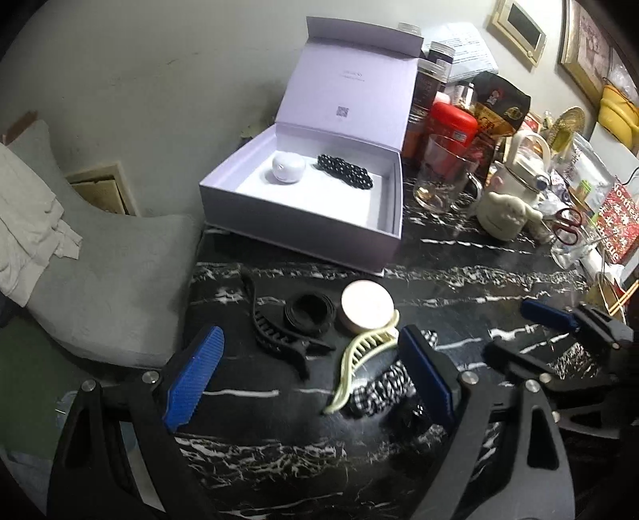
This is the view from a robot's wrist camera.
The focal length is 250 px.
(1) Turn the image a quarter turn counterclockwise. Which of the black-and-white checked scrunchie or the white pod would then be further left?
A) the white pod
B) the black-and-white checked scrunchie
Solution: A
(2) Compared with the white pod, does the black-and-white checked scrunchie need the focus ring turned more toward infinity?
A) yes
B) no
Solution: B
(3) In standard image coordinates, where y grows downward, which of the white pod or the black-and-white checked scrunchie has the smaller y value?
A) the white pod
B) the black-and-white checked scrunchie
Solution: A
